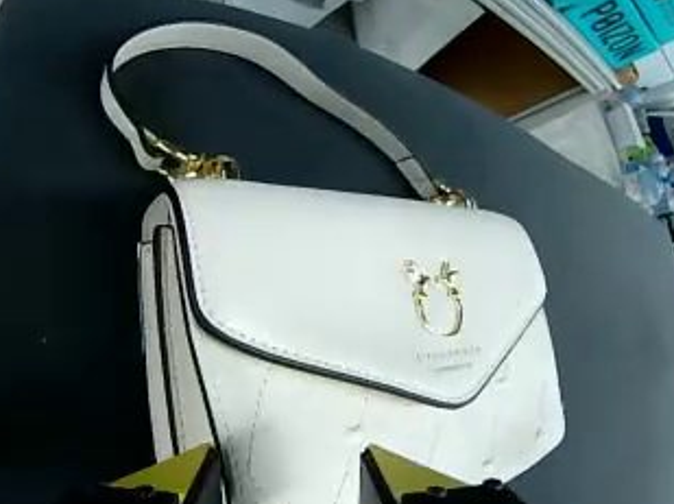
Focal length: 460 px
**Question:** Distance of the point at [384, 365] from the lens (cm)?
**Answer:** 14.3 cm

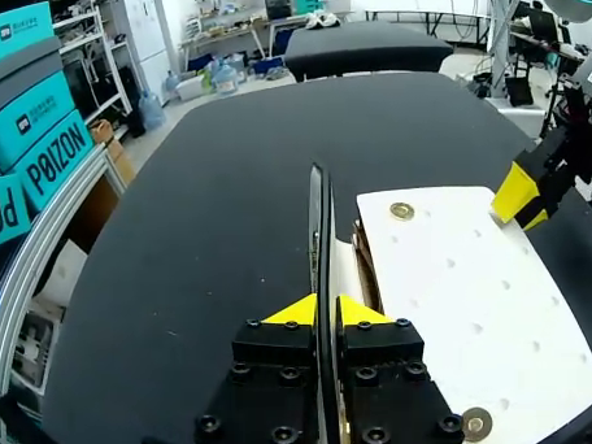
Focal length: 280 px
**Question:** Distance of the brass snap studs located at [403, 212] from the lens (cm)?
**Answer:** 18.6 cm

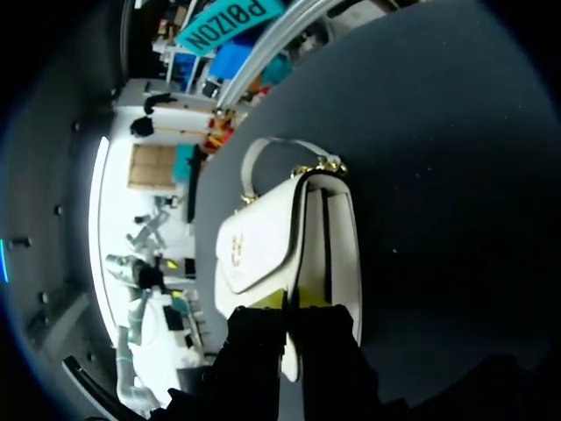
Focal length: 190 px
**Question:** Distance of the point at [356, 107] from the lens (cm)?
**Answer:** 13.4 cm

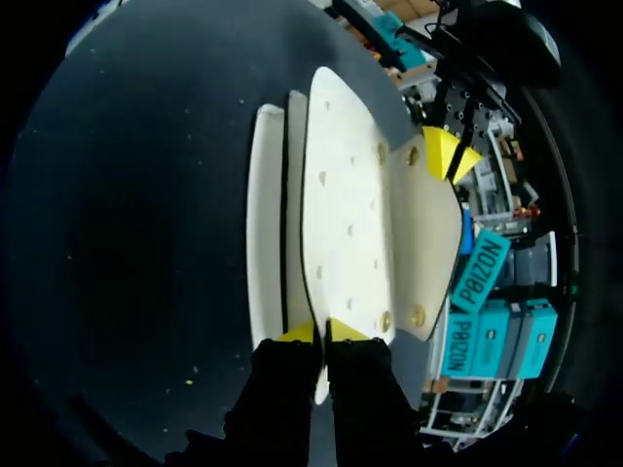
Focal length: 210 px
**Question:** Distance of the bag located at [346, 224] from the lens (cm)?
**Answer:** 12.5 cm

